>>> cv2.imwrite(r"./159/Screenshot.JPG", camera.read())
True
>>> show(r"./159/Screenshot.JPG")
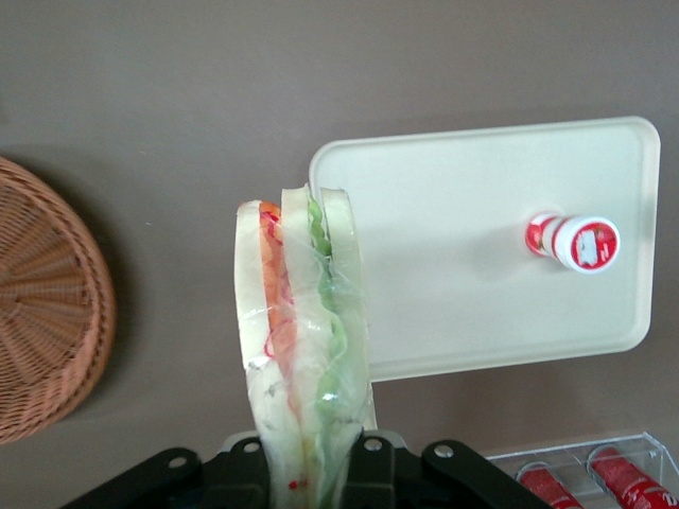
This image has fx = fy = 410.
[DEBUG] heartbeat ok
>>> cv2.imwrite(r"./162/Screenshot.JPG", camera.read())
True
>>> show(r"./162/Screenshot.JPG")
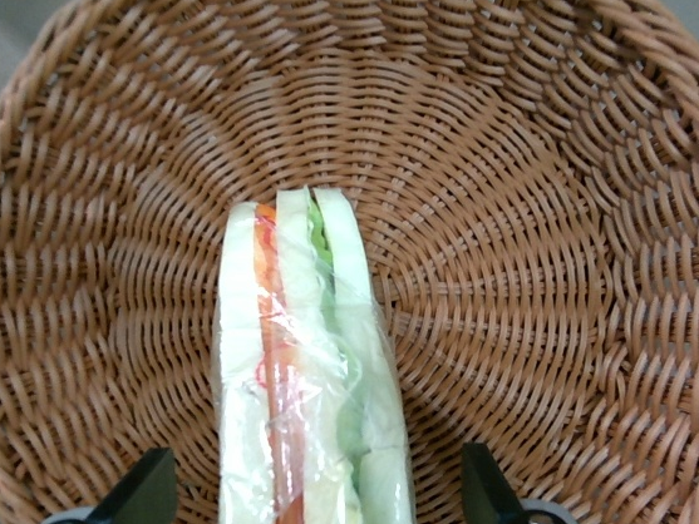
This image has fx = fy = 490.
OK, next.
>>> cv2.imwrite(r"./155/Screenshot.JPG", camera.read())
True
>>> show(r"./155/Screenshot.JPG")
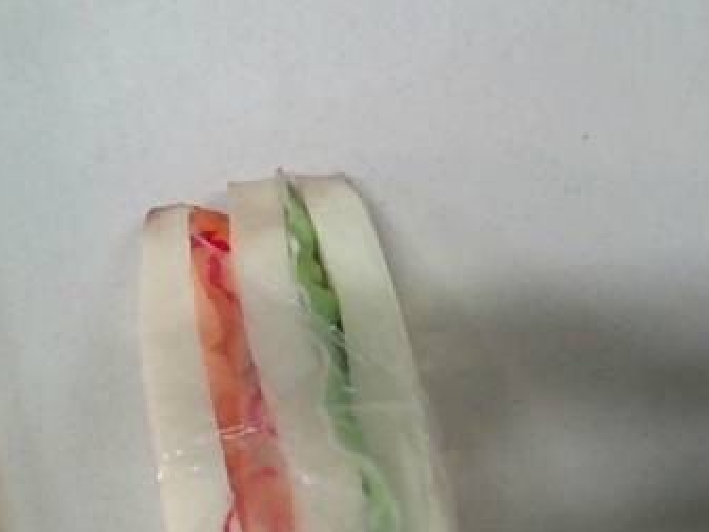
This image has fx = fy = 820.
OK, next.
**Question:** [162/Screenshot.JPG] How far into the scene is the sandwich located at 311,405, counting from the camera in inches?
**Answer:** 5.0 inches.

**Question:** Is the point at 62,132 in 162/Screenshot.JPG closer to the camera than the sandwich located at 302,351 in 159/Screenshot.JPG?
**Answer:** No.

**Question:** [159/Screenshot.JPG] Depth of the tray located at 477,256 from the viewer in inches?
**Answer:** 17.7 inches.

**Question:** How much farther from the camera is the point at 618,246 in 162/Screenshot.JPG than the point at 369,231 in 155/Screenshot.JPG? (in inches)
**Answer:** 1.0 inches.

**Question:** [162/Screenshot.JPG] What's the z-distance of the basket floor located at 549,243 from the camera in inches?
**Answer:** 7.9 inches.

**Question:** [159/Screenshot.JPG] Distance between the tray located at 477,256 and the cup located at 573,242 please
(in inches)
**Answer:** 3.9 inches.

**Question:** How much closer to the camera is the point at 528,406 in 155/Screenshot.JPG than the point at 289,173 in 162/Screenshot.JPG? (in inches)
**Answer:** 1.2 inches.

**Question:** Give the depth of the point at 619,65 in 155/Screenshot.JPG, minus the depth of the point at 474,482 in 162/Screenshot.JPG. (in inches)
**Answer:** 2.0 inches.

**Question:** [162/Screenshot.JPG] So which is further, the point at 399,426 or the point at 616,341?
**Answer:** The point at 616,341.

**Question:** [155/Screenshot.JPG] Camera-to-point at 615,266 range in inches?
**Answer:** 7.1 inches.

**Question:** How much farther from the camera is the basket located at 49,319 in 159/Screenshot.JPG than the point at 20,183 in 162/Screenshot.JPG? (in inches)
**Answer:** 9.1 inches.

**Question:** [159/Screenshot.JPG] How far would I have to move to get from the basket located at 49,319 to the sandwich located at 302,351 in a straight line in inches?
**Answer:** 15.9 inches.

